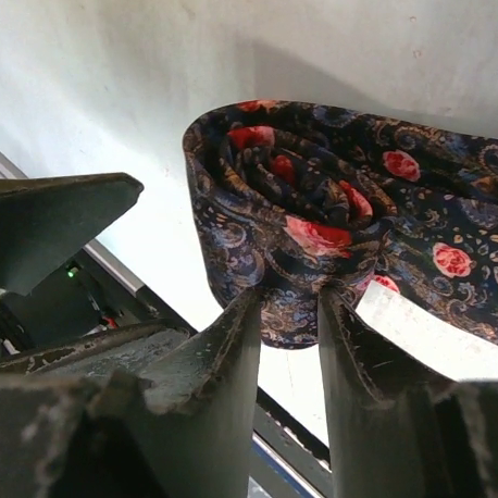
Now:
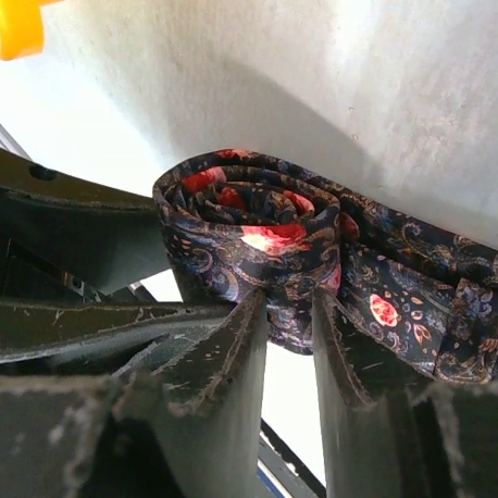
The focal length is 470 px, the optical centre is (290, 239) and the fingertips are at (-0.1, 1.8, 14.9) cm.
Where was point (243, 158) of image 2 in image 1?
[270, 110]
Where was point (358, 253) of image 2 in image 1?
[418, 197]
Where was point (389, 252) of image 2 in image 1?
[461, 188]
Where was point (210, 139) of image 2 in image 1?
[227, 93]
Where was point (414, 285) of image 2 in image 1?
[496, 220]
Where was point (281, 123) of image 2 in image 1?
[318, 56]
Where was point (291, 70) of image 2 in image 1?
out of view
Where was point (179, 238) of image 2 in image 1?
[215, 211]
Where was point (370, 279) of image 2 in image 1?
[435, 225]
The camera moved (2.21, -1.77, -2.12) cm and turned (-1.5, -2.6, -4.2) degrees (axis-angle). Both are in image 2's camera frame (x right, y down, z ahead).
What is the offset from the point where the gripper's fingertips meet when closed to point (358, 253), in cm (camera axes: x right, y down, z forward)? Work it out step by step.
Match in image 1: (418, 197)
Lens distortion: small
Without the rotation = (418, 197) rotated by (1.5, 2.6, 4.2) degrees = (445, 194)
Parallax in x = 445 - 358 = 87 px
Pixels from centre = 445 - 290 = 155 px
Depth = (focal length * move right - pixels from centre * move ahead) / parallax = (470 * 2.21 - 155 * (-2.12)) / 87 = (1038.7 - (-328.6)) / 87 = 1367.3 / 87 = 15.7 cm
Right of the camera = (x - centre x) * depth / focal length = (358 - 290) * 15.7 / 470 = 2.3 cm
Down from the camera = (y - centre y) * depth / focal length = (253 - 239) * 15.7 / 470 = 0.5 cm
Offset = (right, down, depth) - fingertips = (2.3, 0.5, 15.7) - (-0.1, 1.8, 14.9) = (2.4, -1.3, 0.8) cm
Between the fingers? no
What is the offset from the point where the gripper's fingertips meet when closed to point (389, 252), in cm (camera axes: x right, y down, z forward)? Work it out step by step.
Match in image 1: (461, 188)
Lens distortion: small
Without the rotation = (461, 188) rotated by (1.5, 2.6, 4.2) degrees = (490, 188)
Parallax in x = 490 - 389 = 101 px
Pixels from centre = 490 - 290 = 200 px
Depth = (focal length * move right - pixels from centre * move ahead) / parallax = (470 * 2.21 - 200 * (-2.12)) / 101 = (1038.7 - (-424)) / 101 = 1462.7 / 101 = 14.5 cm
Right of the camera = (x - centre x) * depth / focal length = (389 - 290) * 14.5 / 470 = 3.1 cm
Down from the camera = (y - centre y) * depth / focal length = (252 - 239) * 14.5 / 470 = 0.4 cm
Offset = (right, down, depth) - fingertips = (3.1, 0.4, 14.5) - (-0.1, 1.8, 14.9) = (3.2, -1.4, -0.4) cm
Between the fingers? maybe
